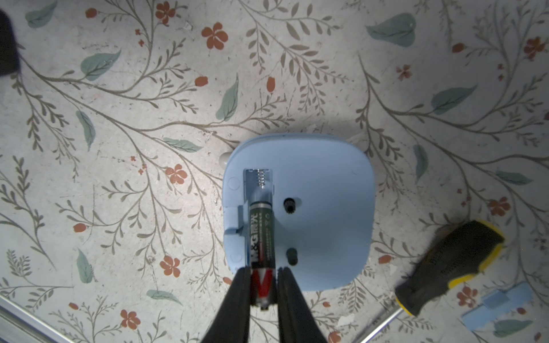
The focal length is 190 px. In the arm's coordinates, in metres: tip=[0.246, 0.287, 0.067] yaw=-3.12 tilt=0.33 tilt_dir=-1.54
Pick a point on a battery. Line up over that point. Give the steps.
Battery: at (260, 237)
Where the gripper would land: (267, 277)
Offset right in the picture: about -0.004 m
Offset up in the picture: about 0.015 m
Picture right, in the arm's axes = (cos(yaw), sin(yaw)) = (cos(-3.12), sin(-3.12)) = (-1.000, -0.022)
Picture up, in the arm's axes = (-sin(yaw), cos(yaw)) = (0.022, -1.000)
Move = offset right * picture right + offset up * picture up = -0.004 * (-1.000, -0.022) + 0.015 * (0.022, -1.000) = (0.004, -0.015) m
Target = tip + move = (0.246, 0.287) + (0.004, -0.015) = (0.250, 0.272) m
Length of the move = sqrt(0.004^2 + (-0.015)^2) = 0.016 m
Lined up before moving (within 0.02 m)? 0.016 < 0.02, so yes
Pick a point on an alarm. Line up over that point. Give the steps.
Alarm: at (326, 207)
Where the gripper would land: (267, 277)
Offset right in the picture: about 0.034 m
Offset up in the picture: about 0.027 m
Picture right, in the arm's axes = (cos(yaw), sin(yaw)) = (cos(-3.12), sin(-3.12)) = (-1.000, -0.022)
Picture up, in the arm's axes = (-sin(yaw), cos(yaw)) = (0.022, -1.000)
Move = offset right * picture right + offset up * picture up = 0.034 * (-1.000, -0.022) + 0.027 * (0.022, -1.000) = (-0.033, -0.028) m
Target = tip + move = (0.246, 0.287) + (-0.033, -0.028) = (0.213, 0.259) m
Length of the move = sqrt((-0.033)^2 + (-0.028)^2) = 0.043 m
Lined up before moving (within 0.02 m)? 0.043 >= 0.02, so no
